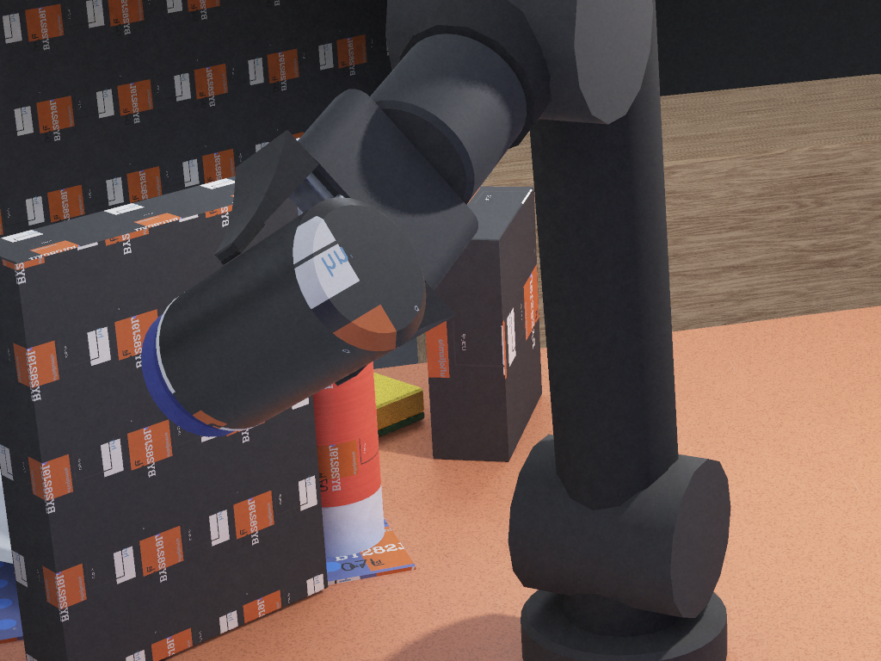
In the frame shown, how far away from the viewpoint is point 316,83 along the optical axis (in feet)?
17.19

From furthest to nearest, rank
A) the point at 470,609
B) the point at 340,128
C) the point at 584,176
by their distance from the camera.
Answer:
1. the point at 470,609
2. the point at 584,176
3. the point at 340,128

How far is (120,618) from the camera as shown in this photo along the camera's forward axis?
132.4 cm

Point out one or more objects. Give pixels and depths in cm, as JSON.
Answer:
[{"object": "jar", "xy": [285, 319], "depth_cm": 85.9}]

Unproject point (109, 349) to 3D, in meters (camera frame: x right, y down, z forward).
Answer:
(-0.206, 0.012, 1.272)

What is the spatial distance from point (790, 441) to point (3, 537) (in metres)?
0.63

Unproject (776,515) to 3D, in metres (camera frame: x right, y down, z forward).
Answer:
(0.250, 0.138, 1.520)

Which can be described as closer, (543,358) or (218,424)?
(218,424)

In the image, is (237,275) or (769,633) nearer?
(237,275)

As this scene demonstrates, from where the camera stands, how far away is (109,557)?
1307 mm

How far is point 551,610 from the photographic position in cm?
132.2

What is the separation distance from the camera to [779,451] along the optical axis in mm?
1633

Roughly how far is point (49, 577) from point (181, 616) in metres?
0.11

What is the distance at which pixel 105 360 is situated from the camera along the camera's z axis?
127.2cm

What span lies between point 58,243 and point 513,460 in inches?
20.34

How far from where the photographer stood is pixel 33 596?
1316mm

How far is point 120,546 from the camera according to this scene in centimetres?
131.1

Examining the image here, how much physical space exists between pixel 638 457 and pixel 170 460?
30.7 cm
